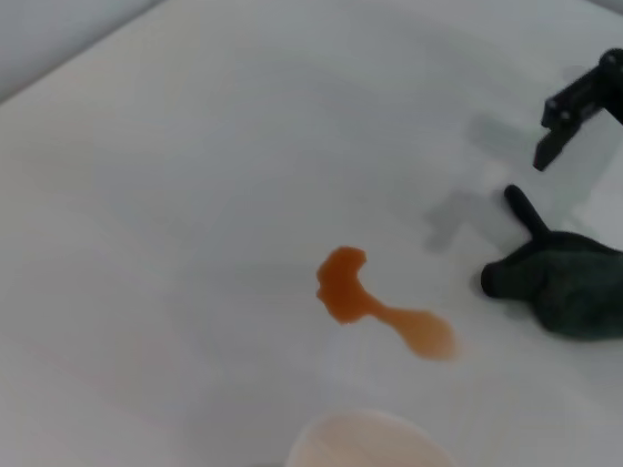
So how far away from us is point (x=255, y=243) in this picture in centimetres?
=> Approximately 42.0 centimetres.
How far does point (x=570, y=324) lie from the point of view of this shot in centimetres?
=> Approximately 41.5 centimetres.
Camera-to-point (x=526, y=163) range in centimetres?
=> Approximately 54.0 centimetres.
What's the camera depth reading for point (x=43, y=331) in centimetres?
=> Approximately 34.6 centimetres.
What is the distance between the camera and point (x=130, y=409) in centimetres?
=> Approximately 32.7 centimetres.
which one closer to camera, point (x=501, y=97) or point (x=596, y=8)?
=> Point (x=501, y=97).
Say how far point (x=255, y=243) is from point (x=501, y=97). Answer in centimetres.
=> Approximately 29.7 centimetres.
